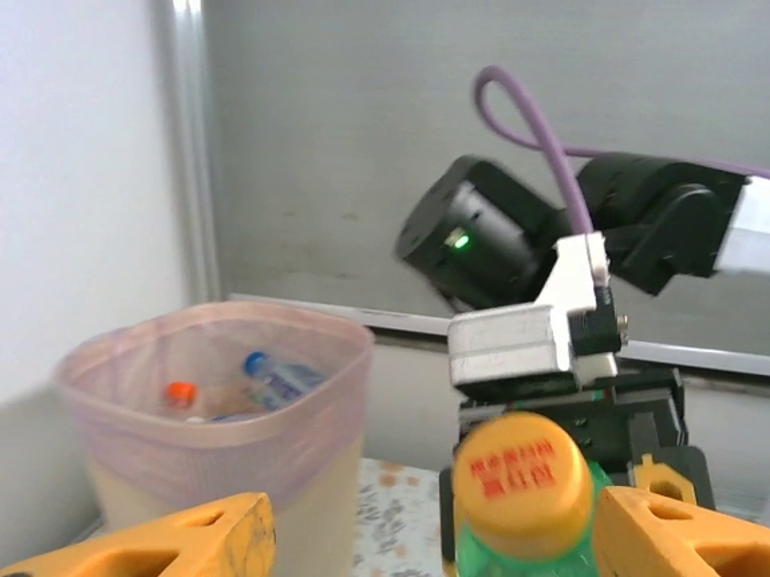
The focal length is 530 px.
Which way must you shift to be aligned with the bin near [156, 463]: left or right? left
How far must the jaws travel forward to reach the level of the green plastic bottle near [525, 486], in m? 0.016m
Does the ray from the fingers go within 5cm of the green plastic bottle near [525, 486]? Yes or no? yes
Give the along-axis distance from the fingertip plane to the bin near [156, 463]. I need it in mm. 246mm
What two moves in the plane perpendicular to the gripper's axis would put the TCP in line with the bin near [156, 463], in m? left: 0.211m, down: 0.201m
